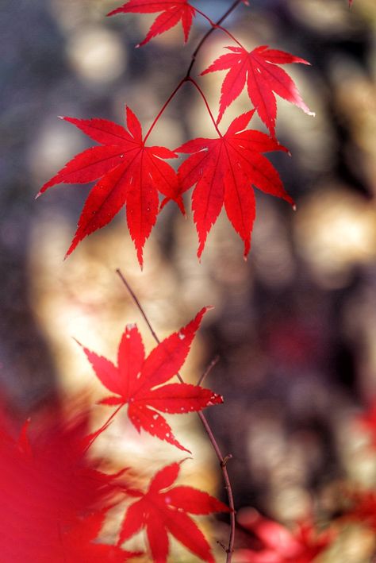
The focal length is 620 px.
what depth is the small red leaflet at pixel (x=119, y=179) at
23.3 centimeters
Is the breadth of the small red leaflet at pixel (x=119, y=179) smaller than 2 centimeters? Yes or no?
no
